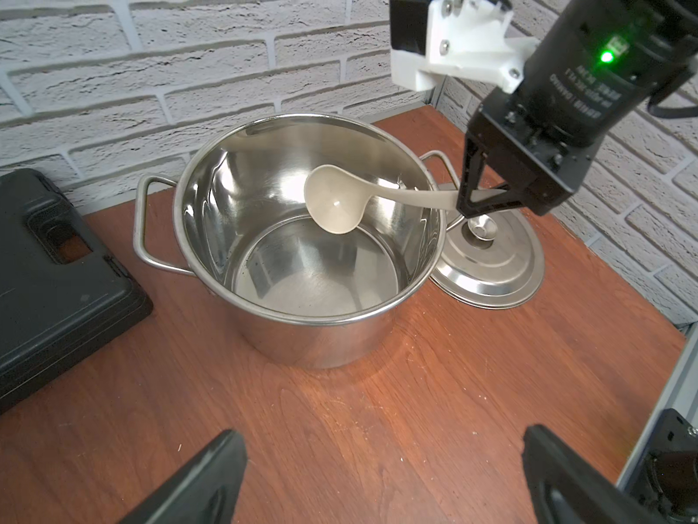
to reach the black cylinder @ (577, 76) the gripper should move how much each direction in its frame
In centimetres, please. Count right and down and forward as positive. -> [9.3, -10.2, 10.4]
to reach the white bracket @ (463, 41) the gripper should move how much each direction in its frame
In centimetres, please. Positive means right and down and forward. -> [4.6, -12.2, 15.1]
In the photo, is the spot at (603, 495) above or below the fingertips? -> below
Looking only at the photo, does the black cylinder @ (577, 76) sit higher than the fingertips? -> yes
